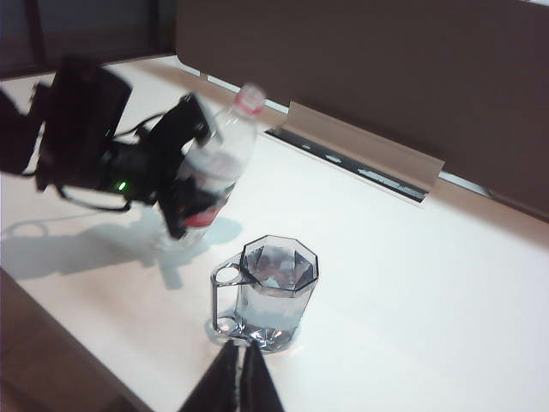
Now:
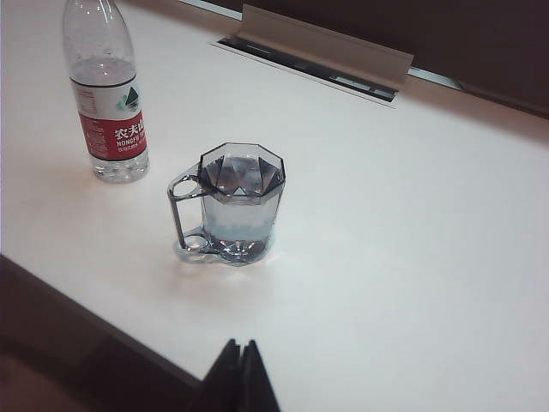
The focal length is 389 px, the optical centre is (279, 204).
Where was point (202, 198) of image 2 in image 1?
[240, 286]
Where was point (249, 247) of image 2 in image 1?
[276, 336]
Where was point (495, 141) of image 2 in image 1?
[523, 252]
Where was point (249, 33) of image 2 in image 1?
[293, 126]
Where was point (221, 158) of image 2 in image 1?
[261, 248]
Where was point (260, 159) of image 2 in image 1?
[296, 252]
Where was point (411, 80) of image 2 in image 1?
[441, 183]
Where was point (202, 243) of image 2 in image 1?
[232, 326]
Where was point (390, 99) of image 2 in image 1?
[420, 200]
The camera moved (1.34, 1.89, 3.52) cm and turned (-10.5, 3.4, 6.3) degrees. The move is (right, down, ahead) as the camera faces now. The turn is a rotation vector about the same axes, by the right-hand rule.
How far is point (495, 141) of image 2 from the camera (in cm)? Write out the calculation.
Match in image 1: (523, 252)
Lens distortion: small
Corrected for the turn = (523, 252) rotated by (10.5, -3.4, -6.3) degrees = (492, 155)
Parallax in y = 155 - 141 = 14 px
Pixels from centre = 155 - 204 = -49 px
Depth = (focal length × move down - pixels from centre × move ahead) / parallax = (389 × 1.89 - (-49) × 3.52) / 14 = (735.21 - (-172.48)) / 14 = 907.69 / 14 = 64.8 cm
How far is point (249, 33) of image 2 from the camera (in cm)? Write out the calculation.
Match in image 1: (293, 126)
Lens distortion: small
Corrected for the turn = (293, 126) rotated by (10.5, -3.4, -6.3) degrees = (257, 48)
Parallax in y = 48 - 33 = 15 px
Pixels from centre = 48 - 204 = -156 px
Depth = (focal length × move down - pixels from centre × move ahead) / parallax = (389 × 1.89 - (-156) × 3.52) / 15 = (735.21 - (-549.12)) / 15 = 1284.33 / 15 = 85.6 cm
